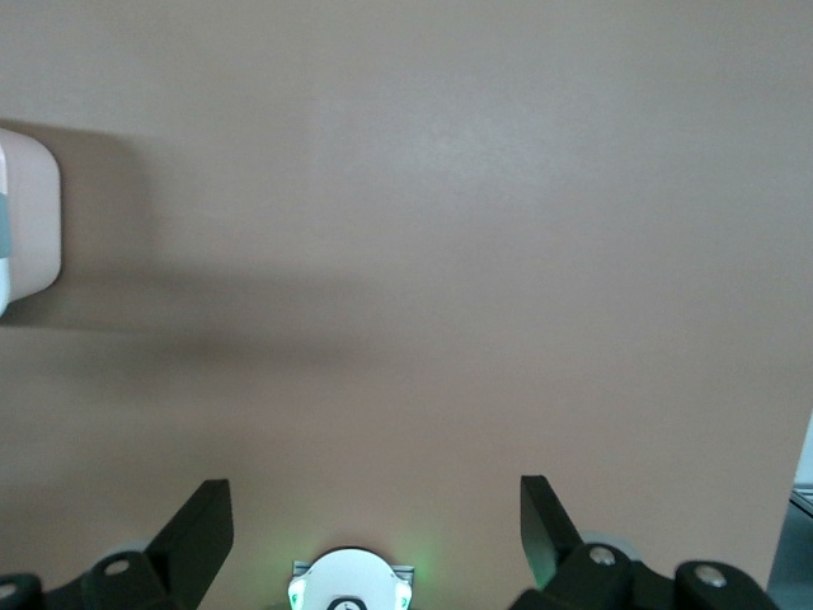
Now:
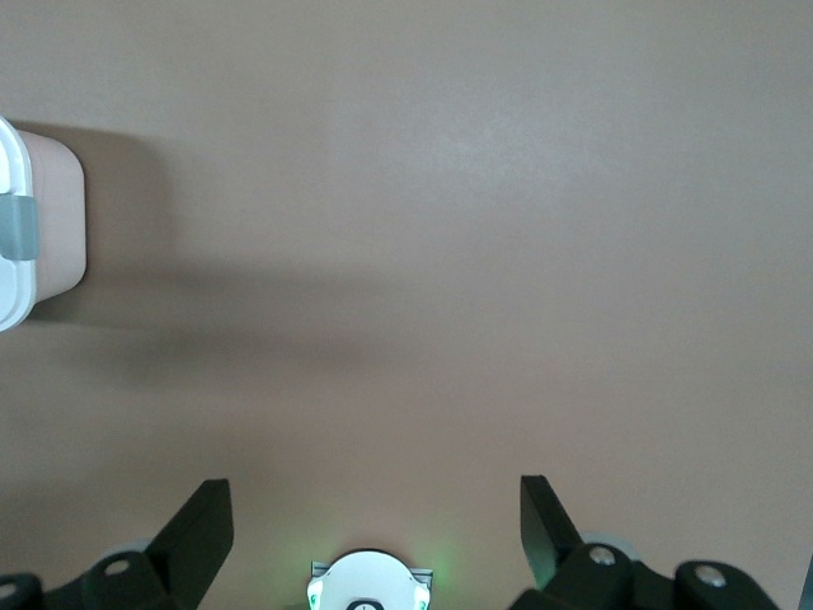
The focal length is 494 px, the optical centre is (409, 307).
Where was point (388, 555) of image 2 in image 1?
[370, 553]
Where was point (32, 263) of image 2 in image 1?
[5, 261]
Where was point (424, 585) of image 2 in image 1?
[406, 581]
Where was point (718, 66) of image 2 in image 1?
[689, 72]
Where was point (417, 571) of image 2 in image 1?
[398, 568]
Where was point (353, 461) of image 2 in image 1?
[335, 460]
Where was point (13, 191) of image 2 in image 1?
out of view
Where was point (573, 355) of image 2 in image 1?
[552, 352]
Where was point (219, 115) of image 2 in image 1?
[198, 113]
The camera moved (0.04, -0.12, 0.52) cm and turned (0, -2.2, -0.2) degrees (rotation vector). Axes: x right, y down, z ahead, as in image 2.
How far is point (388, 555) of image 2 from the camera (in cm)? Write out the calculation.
Match in image 1: (370, 553)
Lens distortion: small
With the camera's turn undone = (370, 553) rotated by (0, 2.2, 0.2) degrees = (388, 552)
Shift in y = 552 - 555 = -3 px, too small to triangulate
Estimated depth ≈ 74.6 cm
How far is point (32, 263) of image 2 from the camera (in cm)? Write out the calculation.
Match in image 1: (5, 261)
Lens distortion: small
With the camera's turn undone = (5, 261) rotated by (0, 2.2, 0.2) degrees = (36, 261)
Shift in x = 36 - 32 = 4 px, too small to triangulate
Estimated depth ≈ 51.0 cm
